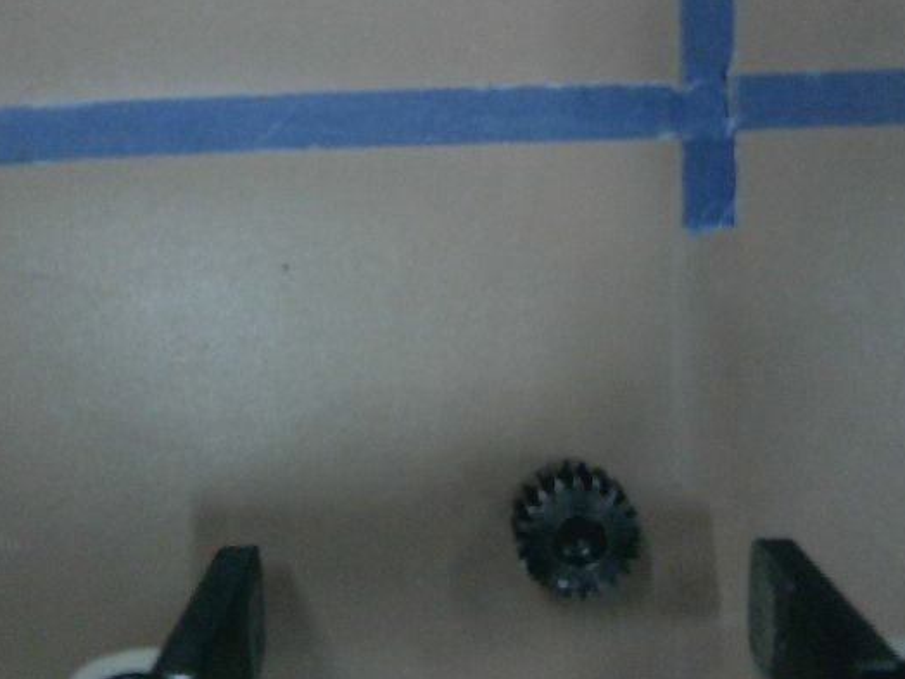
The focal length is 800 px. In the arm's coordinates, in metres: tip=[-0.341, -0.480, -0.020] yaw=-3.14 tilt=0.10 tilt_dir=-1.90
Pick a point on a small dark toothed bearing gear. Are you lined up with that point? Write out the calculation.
Small dark toothed bearing gear: at (577, 533)
Spot straight below the gripper: (500, 560)
Offset right in the image ≈ 0.012 m
Offset up in the image ≈ 0.012 m
Image right, in the arm's axes = (cos(yaw), sin(yaw)) = (cos(-3.14), sin(-3.14)) = (-1.000, -0.002)
Image up, in the arm's axes = (-sin(yaw), cos(yaw)) = (0.002, -1.000)
Move = offset right · image right + offset up · image up = 0.012 · (-1.000, -0.002) + 0.012 · (0.002, -1.000) = (-0.012, -0.012) m
Goal = tip + move = (-0.341, -0.480) + (-0.012, -0.012) = (-0.353, -0.492) m
Length of the move = √((-0.012)² + (-0.012)²) = 0.017 m
Lined up (within 0.02 m)? 0.017 < 0.02, so yes
